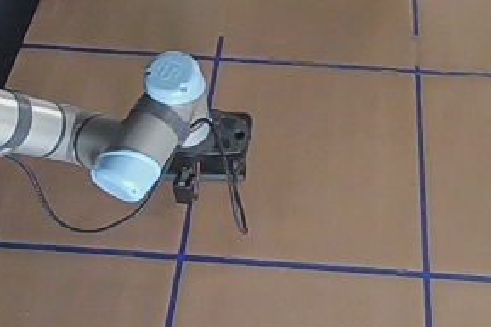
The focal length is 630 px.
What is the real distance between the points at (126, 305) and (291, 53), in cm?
55.5
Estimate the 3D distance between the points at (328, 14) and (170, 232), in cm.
55.5
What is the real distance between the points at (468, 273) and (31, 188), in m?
0.755
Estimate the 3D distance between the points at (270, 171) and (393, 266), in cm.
26.5
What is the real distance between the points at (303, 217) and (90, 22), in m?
0.616
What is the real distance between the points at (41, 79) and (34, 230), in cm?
31.4
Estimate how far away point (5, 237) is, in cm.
104.4
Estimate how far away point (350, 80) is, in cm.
122.7
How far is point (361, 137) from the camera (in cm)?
115.3
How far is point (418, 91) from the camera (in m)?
1.217
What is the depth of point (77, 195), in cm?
108.9
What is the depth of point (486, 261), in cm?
102.1
